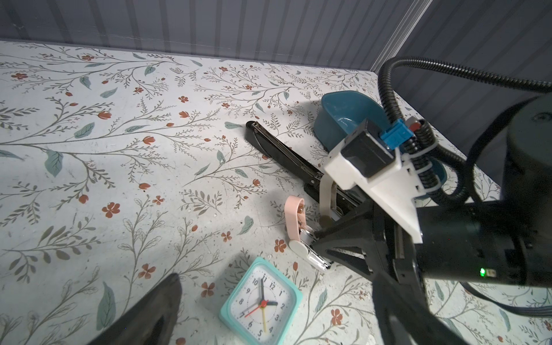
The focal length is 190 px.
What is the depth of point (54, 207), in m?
0.201
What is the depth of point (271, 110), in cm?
41.3
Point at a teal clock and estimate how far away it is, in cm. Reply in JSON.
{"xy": [261, 304], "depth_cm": 18.5}
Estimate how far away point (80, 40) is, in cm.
38.0
